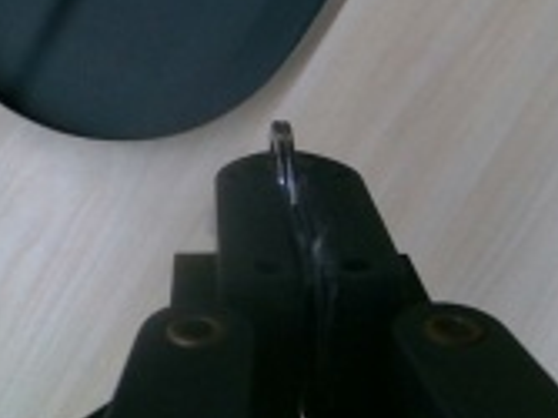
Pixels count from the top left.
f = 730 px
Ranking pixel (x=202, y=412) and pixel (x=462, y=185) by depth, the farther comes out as pixel (x=462, y=185).
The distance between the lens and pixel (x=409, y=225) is 29.3 cm.
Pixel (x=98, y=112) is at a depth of 27.7 cm.
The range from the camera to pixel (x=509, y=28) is 29.0 cm.
